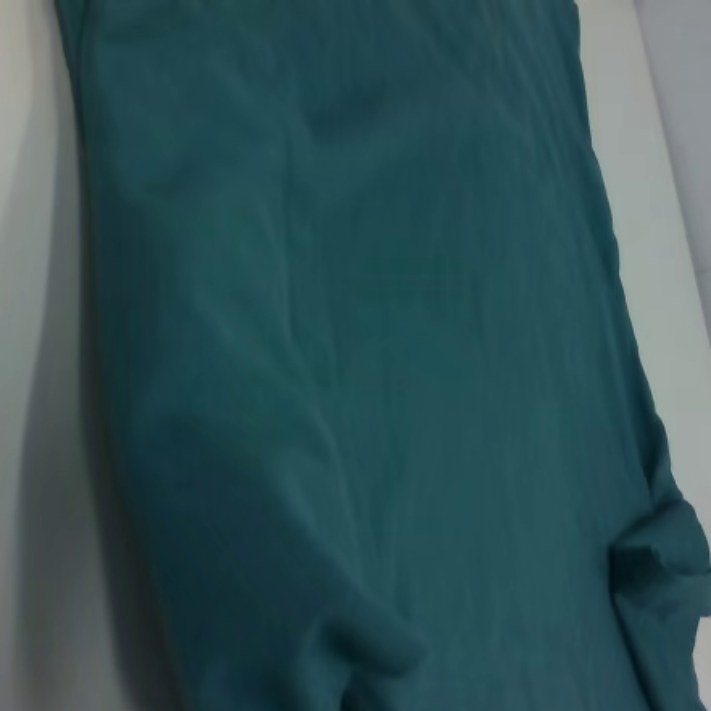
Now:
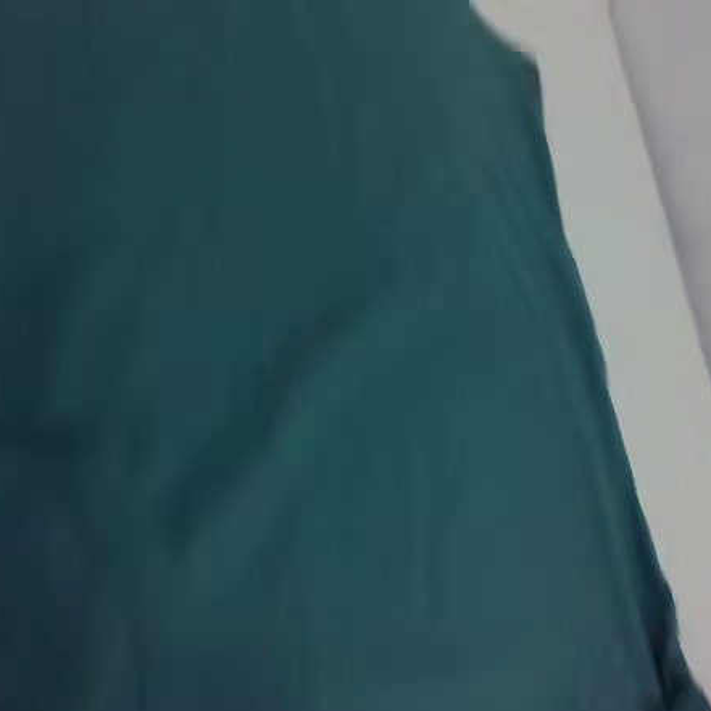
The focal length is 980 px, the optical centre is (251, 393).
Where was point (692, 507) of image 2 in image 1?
[709, 511]
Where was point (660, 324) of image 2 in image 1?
[685, 347]
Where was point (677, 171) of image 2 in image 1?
[704, 217]
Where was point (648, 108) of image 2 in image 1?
[680, 158]
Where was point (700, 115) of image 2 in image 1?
out of view
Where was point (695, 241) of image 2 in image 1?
out of view
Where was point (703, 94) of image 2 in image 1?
out of view
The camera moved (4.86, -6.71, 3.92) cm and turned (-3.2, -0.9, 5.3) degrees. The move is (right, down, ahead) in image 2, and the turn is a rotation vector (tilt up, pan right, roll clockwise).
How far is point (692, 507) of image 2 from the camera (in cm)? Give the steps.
Match in image 1: (709, 511)
Lens distortion: small
Without the rotation = (709, 511) rotated by (3.2, 0.9, -5.3) degrees = (732, 413)
Disparity in y = 413 - 507 = -94 px
Pixels from centre = 413 - 393 = 20 px
Depth = (focal length * move down - pixels from centre * move ahead) / disparity = (980 * (-6.71) - 20 * 3.92) / (-94) = (-6575.8 - 78.4) / (-94) = -6654.2 / (-94) = 70.8 cm
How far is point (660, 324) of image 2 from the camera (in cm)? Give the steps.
Match in image 1: (685, 347)
Lens distortion: small
Without the rotation = (685, 347) rotated by (3.2, 0.9, -5.3) degrees = (697, 250)
Disparity in y = 250 - 324 = -74 px
Pixels from centre = 250 - 393 = -143 px
Depth = (focal length * move down - pixels from centre * move ahead) / disparity = (980 * (-6.71) - (-143) * 3.92) / (-74) = (-6575.8 - (-560.56)) / (-74) = -6015.24 / (-74) = 81.3 cm
